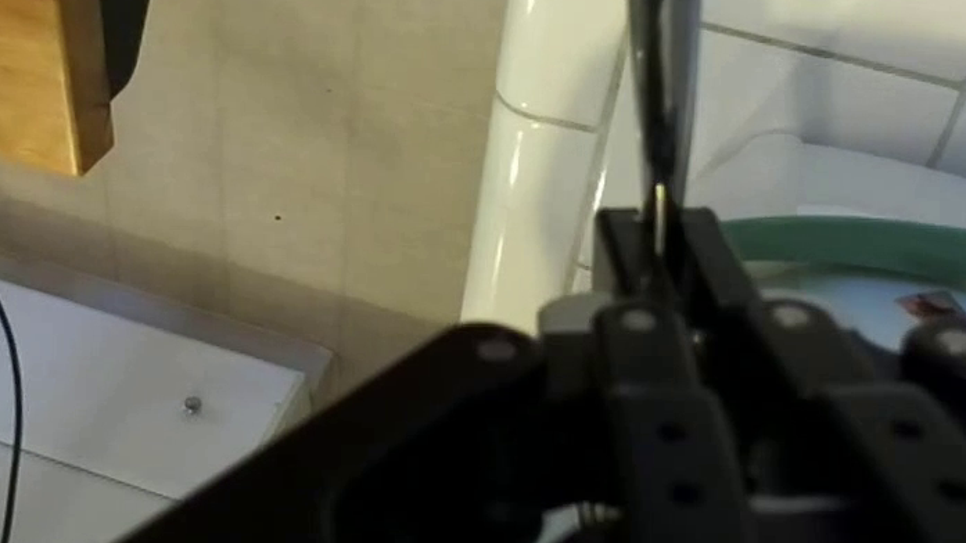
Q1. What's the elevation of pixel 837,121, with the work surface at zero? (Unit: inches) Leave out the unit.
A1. 0.0

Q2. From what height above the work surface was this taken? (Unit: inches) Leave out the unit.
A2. 11.7

